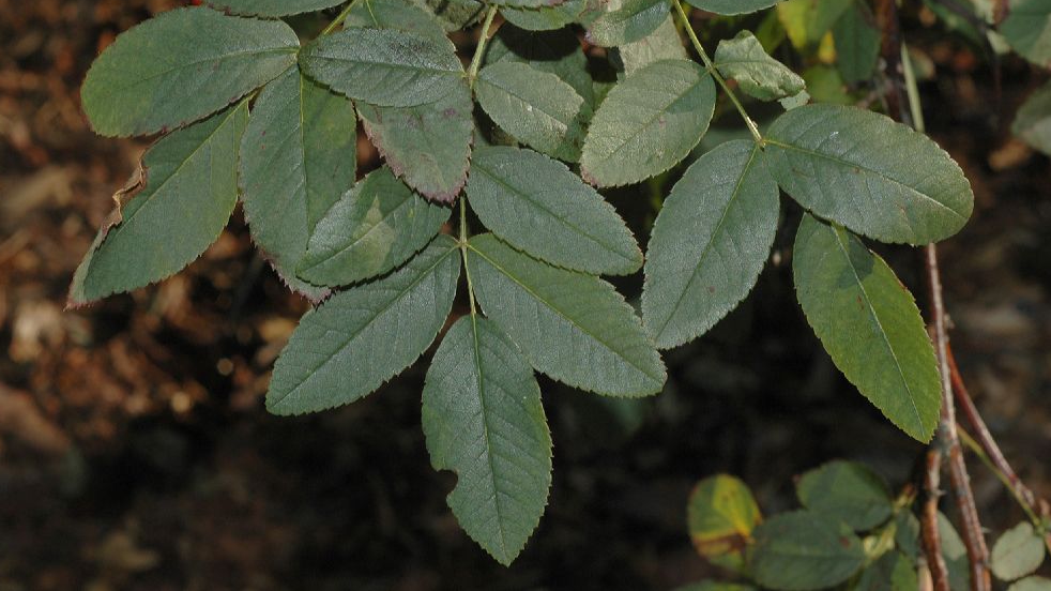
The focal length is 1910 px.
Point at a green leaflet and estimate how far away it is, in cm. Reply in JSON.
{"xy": [488, 436], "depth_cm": 27.0}
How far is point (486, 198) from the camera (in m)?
0.27
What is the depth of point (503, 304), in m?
0.28
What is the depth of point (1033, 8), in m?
0.34
